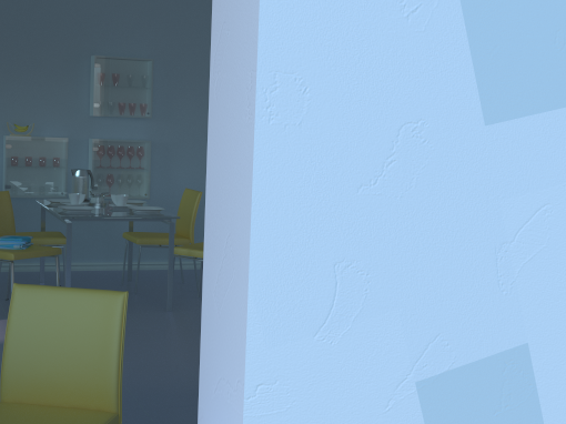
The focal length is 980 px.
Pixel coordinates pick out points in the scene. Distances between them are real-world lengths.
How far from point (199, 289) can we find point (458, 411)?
531cm

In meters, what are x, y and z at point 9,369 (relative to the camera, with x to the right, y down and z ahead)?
(-0.78, 0.45, 2.78)

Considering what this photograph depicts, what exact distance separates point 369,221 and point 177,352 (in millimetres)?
3879

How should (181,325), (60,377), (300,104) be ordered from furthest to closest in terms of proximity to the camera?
1. (181,325)
2. (60,377)
3. (300,104)

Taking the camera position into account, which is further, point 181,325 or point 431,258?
point 181,325

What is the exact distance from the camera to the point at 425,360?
1344 mm

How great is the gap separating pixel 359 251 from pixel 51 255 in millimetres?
4976

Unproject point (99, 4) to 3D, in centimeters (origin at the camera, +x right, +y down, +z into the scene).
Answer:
(-139, -156, 744)

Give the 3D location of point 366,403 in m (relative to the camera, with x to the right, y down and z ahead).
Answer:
(0.11, 0.26, 1.32)

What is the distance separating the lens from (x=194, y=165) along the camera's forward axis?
7.83 meters

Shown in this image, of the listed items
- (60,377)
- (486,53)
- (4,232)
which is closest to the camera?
(486,53)

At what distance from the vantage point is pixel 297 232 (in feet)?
4.13

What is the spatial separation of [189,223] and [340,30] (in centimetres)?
566

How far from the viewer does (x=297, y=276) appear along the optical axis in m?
1.26

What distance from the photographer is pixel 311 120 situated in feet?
4.10

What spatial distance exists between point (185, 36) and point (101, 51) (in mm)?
677

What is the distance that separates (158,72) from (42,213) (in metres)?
1.50

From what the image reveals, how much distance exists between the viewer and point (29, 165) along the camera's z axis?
7.21 metres

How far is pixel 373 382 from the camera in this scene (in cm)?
132

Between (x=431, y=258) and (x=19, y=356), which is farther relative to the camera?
(x=19, y=356)

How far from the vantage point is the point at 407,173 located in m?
1.31

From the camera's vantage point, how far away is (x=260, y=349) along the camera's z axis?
4.12ft

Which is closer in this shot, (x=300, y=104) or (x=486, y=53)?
(x=300, y=104)
